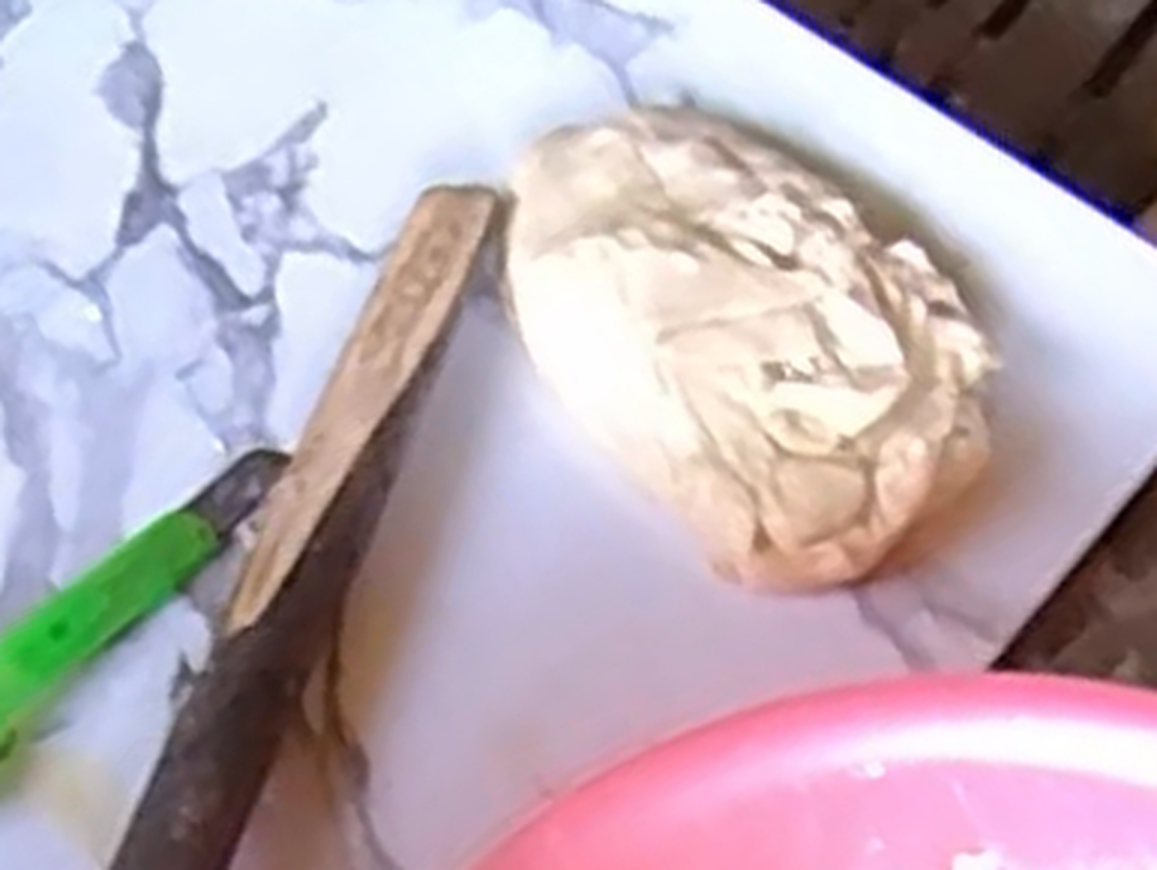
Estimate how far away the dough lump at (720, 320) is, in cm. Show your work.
Endpoints: (544, 135), (939, 518)
Physical size ≈ 19.3 cm
Apparent size = √((939 - 544)² + (518 - 135)²) = 550 px
Focal length ≈ 2020 px
Depth = focal length · physical size / apparent size = 2020 · 19.3 / 550 = 70.9 cm
